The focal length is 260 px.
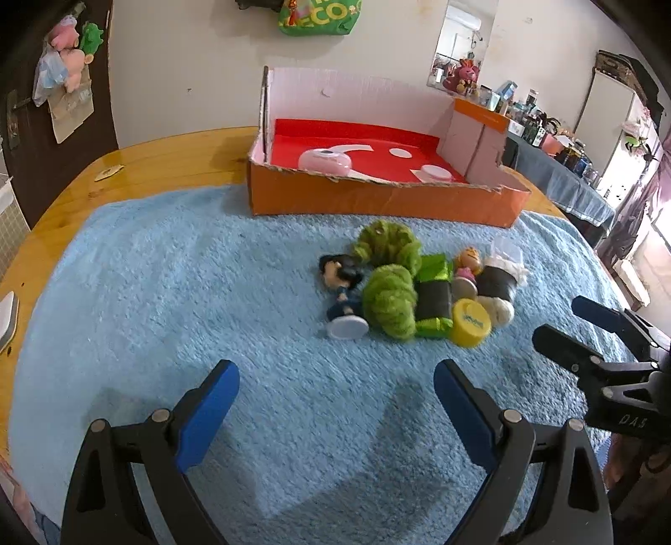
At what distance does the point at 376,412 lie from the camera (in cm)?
11.4

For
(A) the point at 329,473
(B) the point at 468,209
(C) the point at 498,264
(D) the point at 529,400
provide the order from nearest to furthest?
1. (A) the point at 329,473
2. (D) the point at 529,400
3. (C) the point at 498,264
4. (B) the point at 468,209

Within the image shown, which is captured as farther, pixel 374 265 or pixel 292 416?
pixel 374 265

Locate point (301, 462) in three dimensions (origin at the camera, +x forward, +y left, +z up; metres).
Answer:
(0.095, 0.015, -0.076)

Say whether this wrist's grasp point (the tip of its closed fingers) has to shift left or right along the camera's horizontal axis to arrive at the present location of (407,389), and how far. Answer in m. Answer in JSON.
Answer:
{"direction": "right", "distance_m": 0.037}

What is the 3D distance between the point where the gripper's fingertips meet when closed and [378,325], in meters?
0.03

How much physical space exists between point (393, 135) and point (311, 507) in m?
0.43

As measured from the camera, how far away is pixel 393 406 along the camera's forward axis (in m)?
0.12

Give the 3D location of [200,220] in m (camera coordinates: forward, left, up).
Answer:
(0.184, 0.111, 0.057)

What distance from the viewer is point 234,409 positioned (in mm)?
105

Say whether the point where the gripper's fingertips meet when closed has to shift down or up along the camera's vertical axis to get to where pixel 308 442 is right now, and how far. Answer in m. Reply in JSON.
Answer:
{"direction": "down", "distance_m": 0.034}

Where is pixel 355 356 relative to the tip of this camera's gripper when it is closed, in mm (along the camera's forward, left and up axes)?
(2, -10, 0)

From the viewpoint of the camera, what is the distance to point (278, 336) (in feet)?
0.44

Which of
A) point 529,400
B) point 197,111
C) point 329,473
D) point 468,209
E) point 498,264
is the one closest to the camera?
point 329,473

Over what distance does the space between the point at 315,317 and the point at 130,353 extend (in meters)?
0.11

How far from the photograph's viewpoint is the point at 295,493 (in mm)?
85

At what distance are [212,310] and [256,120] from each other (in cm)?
133.2

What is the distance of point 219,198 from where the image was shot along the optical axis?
20.5 centimetres

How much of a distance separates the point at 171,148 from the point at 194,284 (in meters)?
0.33

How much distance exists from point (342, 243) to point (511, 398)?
0.521ft

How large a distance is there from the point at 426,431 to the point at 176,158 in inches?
16.03

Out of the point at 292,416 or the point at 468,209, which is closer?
the point at 292,416

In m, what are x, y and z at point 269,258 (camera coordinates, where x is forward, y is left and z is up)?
(0.168, 0.044, 0.021)

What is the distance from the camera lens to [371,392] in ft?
0.40

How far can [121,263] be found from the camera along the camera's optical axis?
147mm

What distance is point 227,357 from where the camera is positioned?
12.1cm

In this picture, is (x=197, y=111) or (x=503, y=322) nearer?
(x=503, y=322)
